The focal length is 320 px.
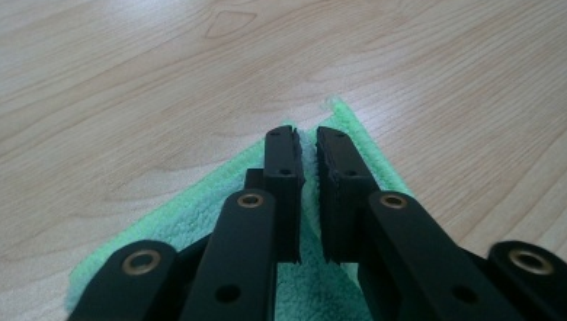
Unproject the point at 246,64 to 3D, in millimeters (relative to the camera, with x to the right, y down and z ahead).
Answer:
(-19, -49, 160)

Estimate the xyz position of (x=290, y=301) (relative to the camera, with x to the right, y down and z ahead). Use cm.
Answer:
(0.2, 4.6, 10.2)

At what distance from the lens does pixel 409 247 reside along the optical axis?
0.196 ft

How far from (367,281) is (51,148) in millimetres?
137

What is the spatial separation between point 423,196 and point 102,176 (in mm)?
141

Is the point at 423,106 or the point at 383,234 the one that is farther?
the point at 423,106

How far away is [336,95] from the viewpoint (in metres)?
0.158

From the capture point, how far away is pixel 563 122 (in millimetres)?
166

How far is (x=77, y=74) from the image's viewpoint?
0.487 feet

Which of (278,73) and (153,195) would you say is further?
(278,73)

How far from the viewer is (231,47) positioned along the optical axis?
6.40 inches

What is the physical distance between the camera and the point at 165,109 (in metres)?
0.146

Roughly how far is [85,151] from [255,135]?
0.074 metres

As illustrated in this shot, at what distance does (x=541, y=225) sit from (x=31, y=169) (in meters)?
0.226

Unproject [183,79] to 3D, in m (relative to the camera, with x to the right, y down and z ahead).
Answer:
(-0.048, -0.040, 0.153)

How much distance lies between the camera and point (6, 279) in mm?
115

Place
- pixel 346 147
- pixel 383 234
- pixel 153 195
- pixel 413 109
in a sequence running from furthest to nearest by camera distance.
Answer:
pixel 413 109 → pixel 153 195 → pixel 346 147 → pixel 383 234

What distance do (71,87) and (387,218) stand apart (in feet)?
0.495

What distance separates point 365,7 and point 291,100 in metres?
0.079

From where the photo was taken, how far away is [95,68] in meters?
0.150

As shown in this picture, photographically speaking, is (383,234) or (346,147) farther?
(346,147)

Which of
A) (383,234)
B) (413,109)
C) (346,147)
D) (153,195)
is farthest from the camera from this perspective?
(413,109)

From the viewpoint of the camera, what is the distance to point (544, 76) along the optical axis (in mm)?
176
